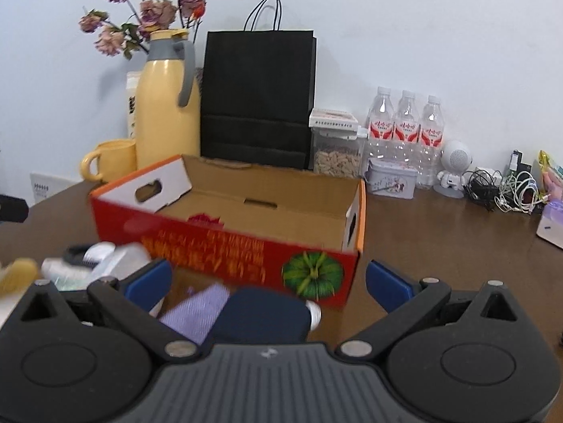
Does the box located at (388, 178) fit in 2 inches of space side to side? no
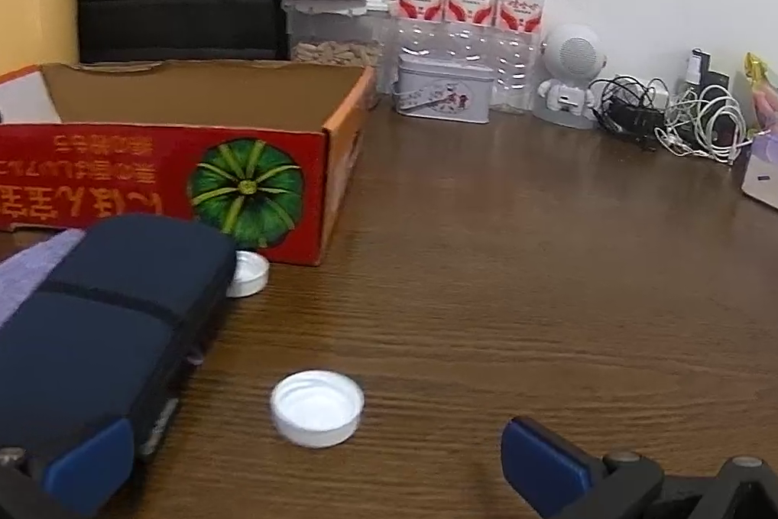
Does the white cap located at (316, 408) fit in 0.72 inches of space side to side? no
